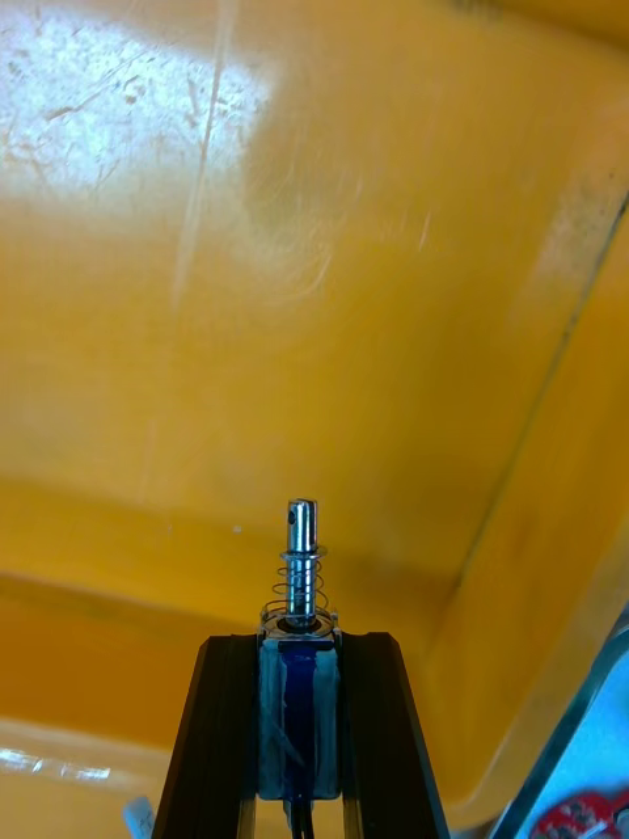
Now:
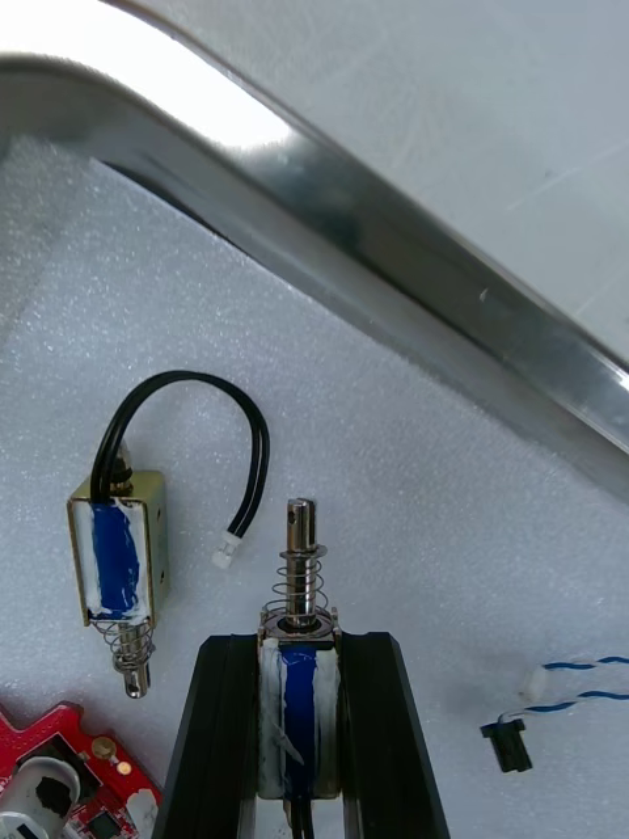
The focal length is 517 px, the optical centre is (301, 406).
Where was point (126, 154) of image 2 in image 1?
out of view
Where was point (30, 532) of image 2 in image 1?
[604, 727]
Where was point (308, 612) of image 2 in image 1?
moved
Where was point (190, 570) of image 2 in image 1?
out of view
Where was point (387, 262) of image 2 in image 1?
out of view
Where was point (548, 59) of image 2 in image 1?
out of view
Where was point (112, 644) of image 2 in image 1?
out of view
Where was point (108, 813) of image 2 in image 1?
out of view
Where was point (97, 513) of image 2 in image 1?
out of view
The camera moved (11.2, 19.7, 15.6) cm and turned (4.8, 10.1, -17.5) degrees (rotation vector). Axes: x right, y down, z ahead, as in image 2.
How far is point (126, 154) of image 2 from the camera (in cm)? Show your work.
Same point in image 1: out of view, so can't triangulate
Estimated depth ≈ 8.9 cm
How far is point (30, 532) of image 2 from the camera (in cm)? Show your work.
Same point in image 1: (604, 727)
Lens distortion: small
Without the rotation = (604, 727) rotated by (-4.8, -10.1, 17.5) degrees = (395, 829)
Disparity in x = 395 - 30 = 365 px
Pixels from centre = 395 - 301 = 94 px
Depth = (focal length · move right - pixels from centre · move ahead) / disparity = (517 · 11.2 - 94 · 15.6) / 365 = (5790.4 - 1466.4) / 365 = 4324 / 365 = 11.8 cm
